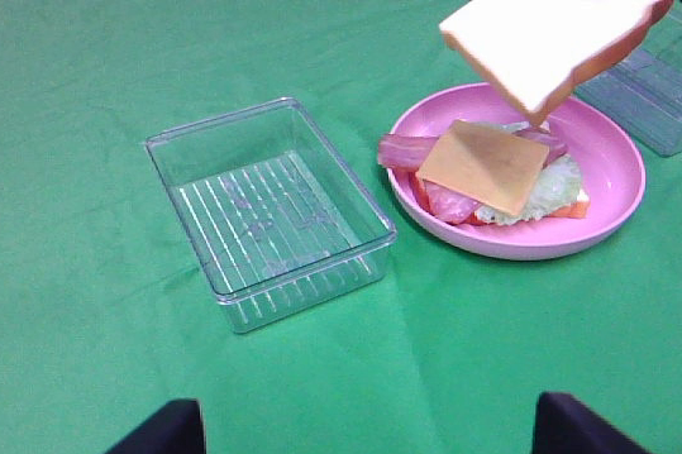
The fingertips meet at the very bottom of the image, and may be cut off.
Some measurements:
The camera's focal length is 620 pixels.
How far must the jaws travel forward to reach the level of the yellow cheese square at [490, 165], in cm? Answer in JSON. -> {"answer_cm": 38.6}
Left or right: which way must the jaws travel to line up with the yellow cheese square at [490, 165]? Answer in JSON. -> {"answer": "right"}
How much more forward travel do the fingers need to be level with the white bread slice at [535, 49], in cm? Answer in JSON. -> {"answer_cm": 30.2}
